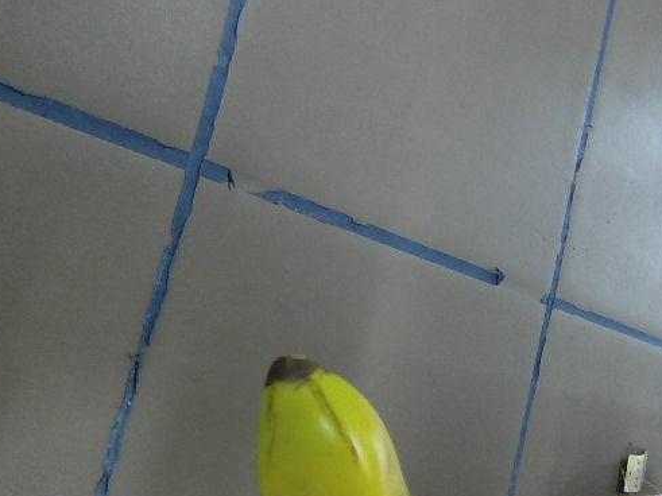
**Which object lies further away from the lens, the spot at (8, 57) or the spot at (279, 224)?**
Farther: the spot at (279, 224)

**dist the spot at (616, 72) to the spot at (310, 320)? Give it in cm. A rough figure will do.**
Around 46cm, point to point.

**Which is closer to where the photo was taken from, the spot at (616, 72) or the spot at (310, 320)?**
The spot at (310, 320).

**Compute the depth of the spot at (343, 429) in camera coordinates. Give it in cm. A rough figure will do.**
Maybe 15cm.

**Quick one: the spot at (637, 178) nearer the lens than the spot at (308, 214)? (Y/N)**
N.

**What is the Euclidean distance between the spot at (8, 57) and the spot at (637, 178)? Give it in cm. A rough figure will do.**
It's about 65cm.

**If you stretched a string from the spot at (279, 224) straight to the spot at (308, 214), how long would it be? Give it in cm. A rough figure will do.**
~2cm

